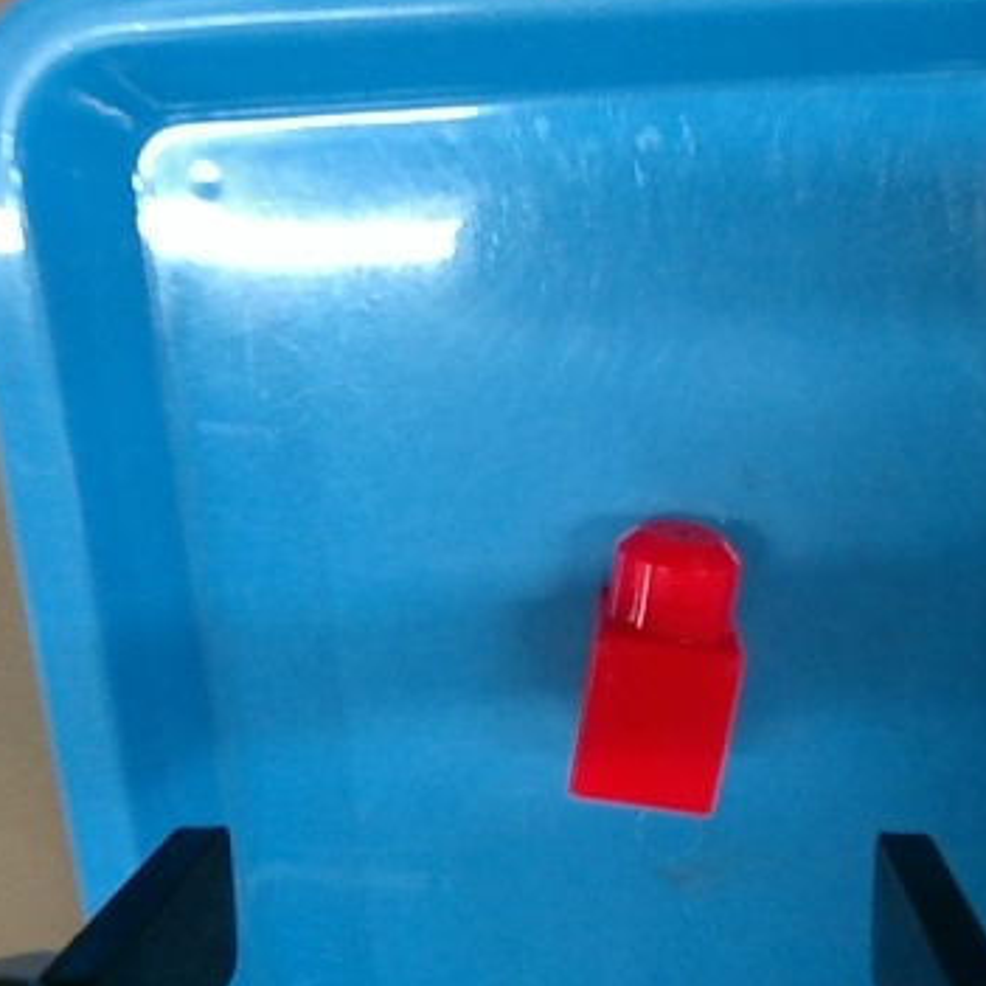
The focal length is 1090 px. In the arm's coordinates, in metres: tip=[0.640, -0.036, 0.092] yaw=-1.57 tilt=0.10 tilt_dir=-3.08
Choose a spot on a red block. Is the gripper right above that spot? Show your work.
Red block: pixel (658, 712)
Going straight down, the gripper lands at: (574, 674)
Offset right in the image ≈ 0.019 m
Offset up in the image ≈ 0.003 m
Image right, in the arm's axes = (cos(yaw), sin(yaw)) = (cos(-1.57), sin(-1.57)) = (0.001, -1.000)
Image up, in the arm's axes = (-sin(yaw), cos(yaw)) = (1.000, 0.001)
Move = offset right × image right + offset up × image up = 0.019 × (0.001, -1.000) + 0.003 × (1.000, 0.001) = (0.003, -0.019) m
New position = tip + move = (0.640, -0.036) + (0.003, -0.019) = (0.643, -0.055) m
Distance to move = √(0.003² + (-0.019)²) = 0.019 m
Lined up (within 0.02 m)? 0.019 < 0.02, so yes
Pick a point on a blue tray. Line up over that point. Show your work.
Blue tray: pixel (889, 251)
Going straight down, the gripper lands at: (574, 674)
Offset right in the image ≈ 0.071 m
Offset up in the image ≈ 0.096 m
Image right, in the arm's axes = (cos(yaw), sin(yaw)) = (cos(-1.57), sin(-1.57)) = (0.001, -1.000)
Image up, in the arm's axes = (-sin(yaw), cos(yaw)) = (1.000, 0.001)
Move = offset right × image right + offset up × image up = 0.071 × (0.001, -1.000) + 0.096 × (1.000, 0.001) = (0.096, -0.071) m
New position = tip + move = (0.640, -0.036) + (0.096, -0.071) = (0.736, -0.107) m
Distance to move = √(0.096² + (-0.071)²) = 0.119 m
Lined up to begin with (within 0.02 m)? 0.119 ≥ 0.02, so no
